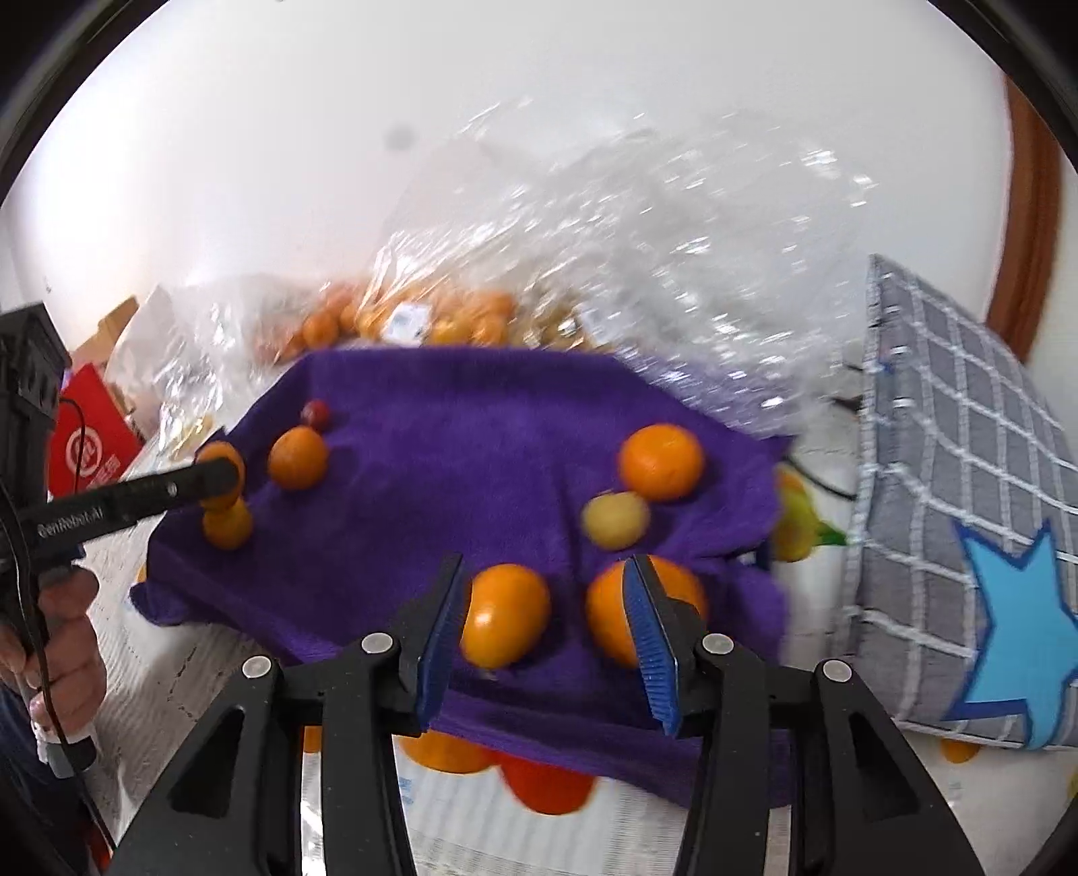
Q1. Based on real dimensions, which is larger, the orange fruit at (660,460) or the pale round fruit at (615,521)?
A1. The orange fruit.

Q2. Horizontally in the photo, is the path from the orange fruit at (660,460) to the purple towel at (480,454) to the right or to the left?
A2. Left.

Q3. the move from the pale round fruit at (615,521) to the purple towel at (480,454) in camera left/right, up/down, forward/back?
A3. Left: 0.068 meters, up: 0.029 meters, forward: 0.067 meters.

